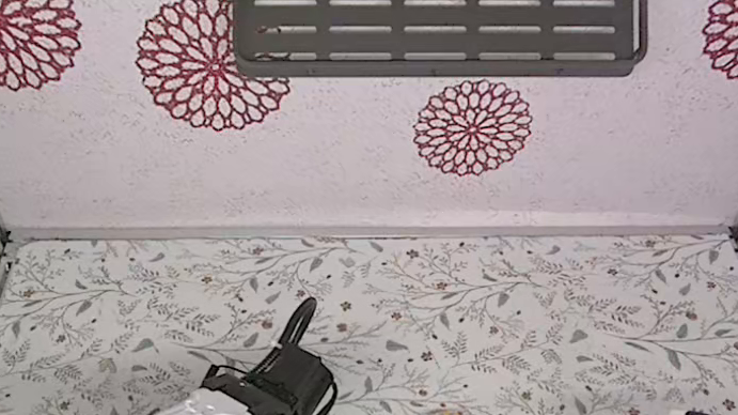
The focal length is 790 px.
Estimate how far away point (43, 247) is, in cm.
122.7
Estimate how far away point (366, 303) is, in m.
1.159
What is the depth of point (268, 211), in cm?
126.5
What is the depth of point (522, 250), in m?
1.227
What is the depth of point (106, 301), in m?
1.161
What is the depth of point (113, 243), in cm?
124.1
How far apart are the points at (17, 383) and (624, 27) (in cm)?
89.6
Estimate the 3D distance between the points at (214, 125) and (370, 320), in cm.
35.7
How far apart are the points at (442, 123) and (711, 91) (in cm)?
37.3
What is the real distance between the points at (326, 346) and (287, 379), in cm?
33.5
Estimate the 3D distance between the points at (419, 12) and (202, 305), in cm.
49.7
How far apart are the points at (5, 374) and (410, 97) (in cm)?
67.3
